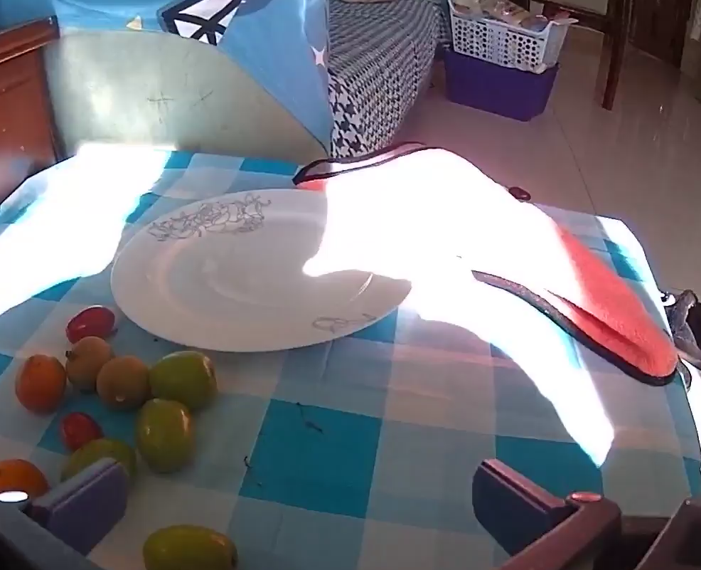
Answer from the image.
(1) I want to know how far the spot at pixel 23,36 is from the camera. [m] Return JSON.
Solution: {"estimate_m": 0.423}
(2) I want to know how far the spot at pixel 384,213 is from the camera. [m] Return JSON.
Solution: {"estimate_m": 0.413}
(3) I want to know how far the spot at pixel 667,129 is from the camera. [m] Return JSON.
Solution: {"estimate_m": 1.978}
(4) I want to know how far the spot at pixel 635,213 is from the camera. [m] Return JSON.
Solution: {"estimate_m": 1.276}
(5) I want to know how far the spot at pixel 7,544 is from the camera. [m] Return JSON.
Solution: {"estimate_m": 0.060}
